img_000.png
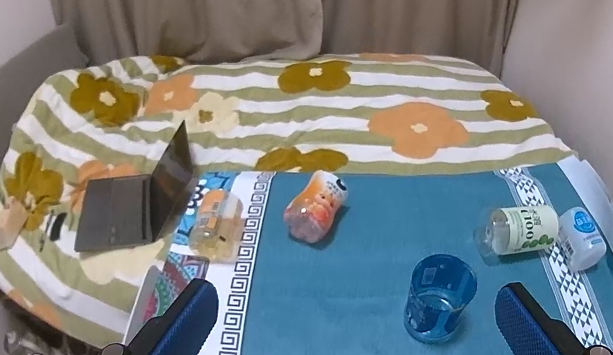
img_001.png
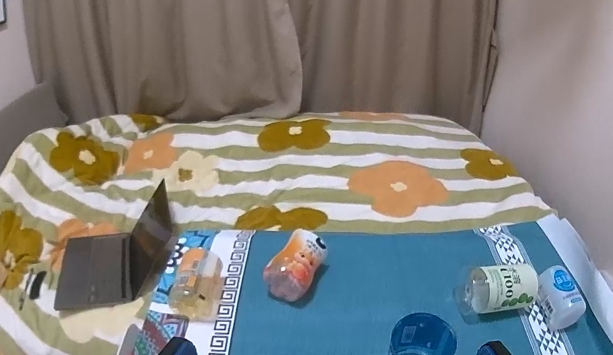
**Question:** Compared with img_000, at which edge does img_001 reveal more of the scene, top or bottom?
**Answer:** Top

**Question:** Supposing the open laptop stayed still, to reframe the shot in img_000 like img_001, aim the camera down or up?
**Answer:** Up

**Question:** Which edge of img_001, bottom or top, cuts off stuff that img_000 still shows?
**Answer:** Bottom

